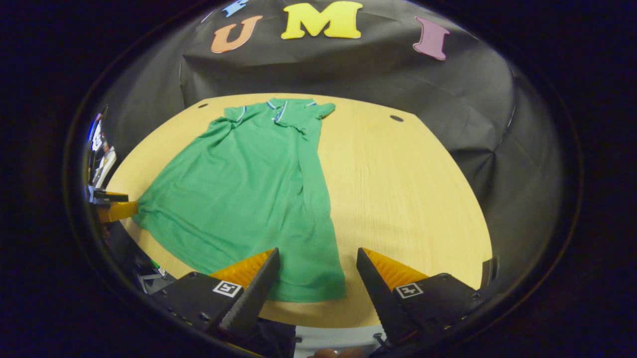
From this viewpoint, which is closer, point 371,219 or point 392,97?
point 371,219

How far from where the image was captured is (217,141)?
0.290 m

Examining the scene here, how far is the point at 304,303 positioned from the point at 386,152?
13.37 inches

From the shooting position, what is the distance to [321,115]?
1.305ft

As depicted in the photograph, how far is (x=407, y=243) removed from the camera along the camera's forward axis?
0.181m

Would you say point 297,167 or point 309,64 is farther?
point 309,64

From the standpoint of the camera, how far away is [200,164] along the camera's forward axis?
0.244 metres

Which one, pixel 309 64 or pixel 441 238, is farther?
pixel 309 64

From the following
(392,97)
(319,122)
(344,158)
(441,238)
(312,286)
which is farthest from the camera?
(392,97)

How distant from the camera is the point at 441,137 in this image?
0.526 metres

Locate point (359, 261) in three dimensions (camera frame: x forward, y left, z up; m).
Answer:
(0.138, -0.039, -0.088)

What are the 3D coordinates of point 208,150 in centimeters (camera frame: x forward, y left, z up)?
(26.9, 23.5, 7.9)

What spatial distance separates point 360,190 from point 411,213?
96 mm

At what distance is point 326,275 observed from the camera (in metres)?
0.149

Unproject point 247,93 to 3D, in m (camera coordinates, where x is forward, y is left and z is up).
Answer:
(0.656, 0.387, 0.545)

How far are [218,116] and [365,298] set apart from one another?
627mm

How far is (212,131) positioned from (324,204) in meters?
0.336

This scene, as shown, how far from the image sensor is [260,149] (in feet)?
0.952

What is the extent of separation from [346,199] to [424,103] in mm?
668

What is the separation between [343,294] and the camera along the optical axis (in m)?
0.133

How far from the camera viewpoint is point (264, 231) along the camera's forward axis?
180mm

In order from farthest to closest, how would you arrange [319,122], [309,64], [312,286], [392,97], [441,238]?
[392,97], [309,64], [319,122], [441,238], [312,286]

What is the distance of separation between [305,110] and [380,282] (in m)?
0.474
